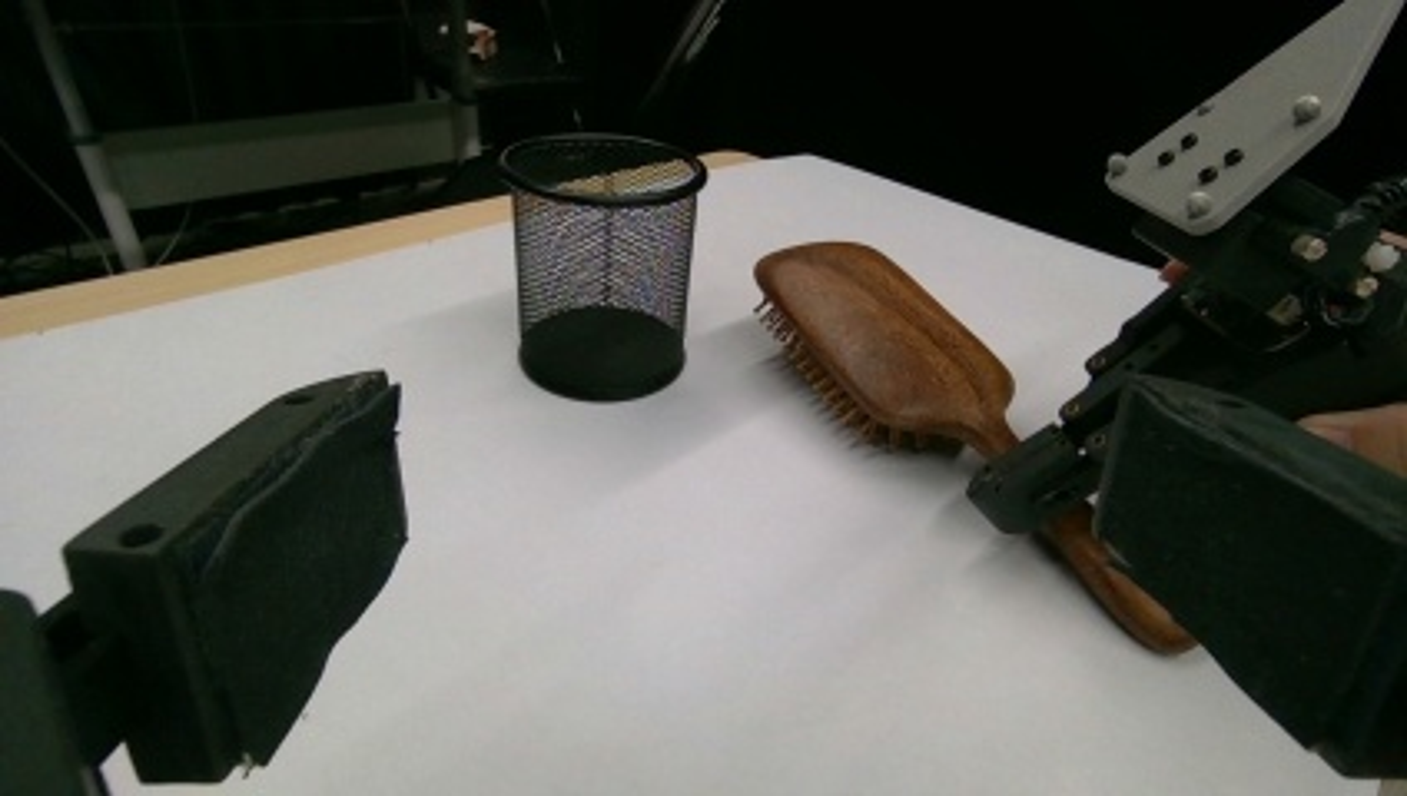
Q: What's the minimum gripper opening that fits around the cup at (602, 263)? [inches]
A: 3.0
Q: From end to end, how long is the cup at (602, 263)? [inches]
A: 5.0
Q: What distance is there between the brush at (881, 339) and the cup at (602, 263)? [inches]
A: 5.0
